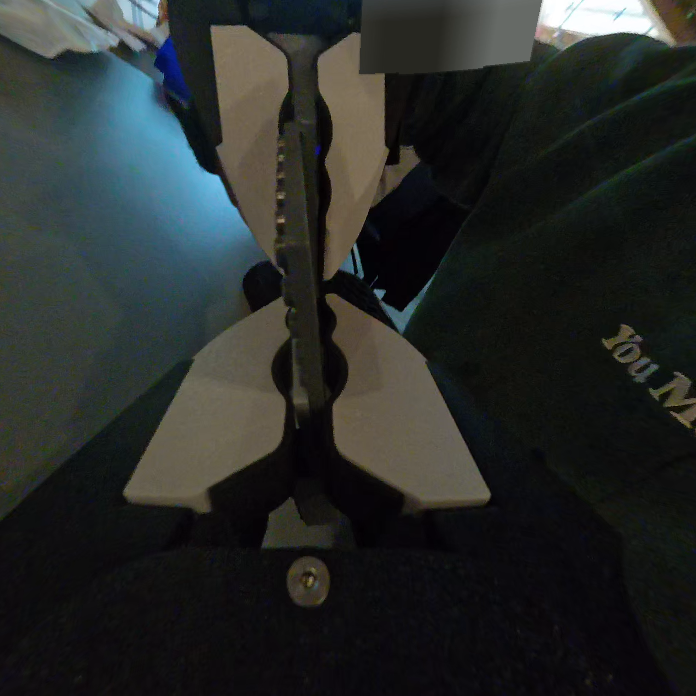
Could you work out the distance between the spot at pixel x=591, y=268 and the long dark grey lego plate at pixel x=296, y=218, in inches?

Around 9.1 inches, point to point.

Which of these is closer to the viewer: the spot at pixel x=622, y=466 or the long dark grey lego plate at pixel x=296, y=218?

The closer one is the long dark grey lego plate at pixel x=296, y=218.

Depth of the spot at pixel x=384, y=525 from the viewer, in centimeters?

Its depth is about 7.2 centimeters.

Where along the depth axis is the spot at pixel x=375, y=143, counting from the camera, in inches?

Around 5.5 inches.

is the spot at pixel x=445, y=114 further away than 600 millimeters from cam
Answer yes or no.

no

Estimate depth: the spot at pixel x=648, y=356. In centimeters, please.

Approximately 20.3 centimeters.

